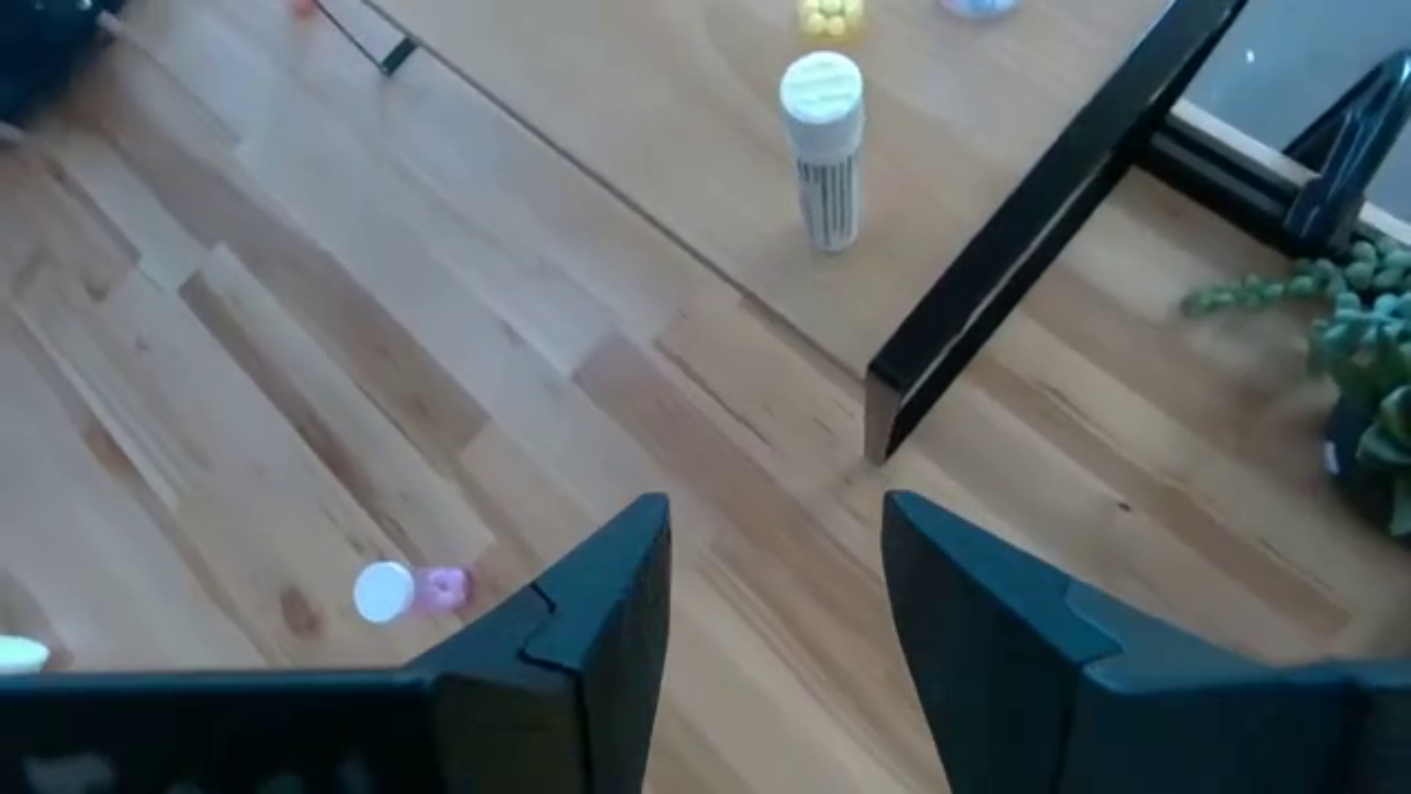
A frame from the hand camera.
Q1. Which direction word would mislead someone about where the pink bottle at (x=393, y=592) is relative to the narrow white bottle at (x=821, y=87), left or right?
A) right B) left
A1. A

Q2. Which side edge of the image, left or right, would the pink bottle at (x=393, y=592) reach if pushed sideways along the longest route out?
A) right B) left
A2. A

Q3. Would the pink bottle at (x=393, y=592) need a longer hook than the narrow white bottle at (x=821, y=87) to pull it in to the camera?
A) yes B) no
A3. A

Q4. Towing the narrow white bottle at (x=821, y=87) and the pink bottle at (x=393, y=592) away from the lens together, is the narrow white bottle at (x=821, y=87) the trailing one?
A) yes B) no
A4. A

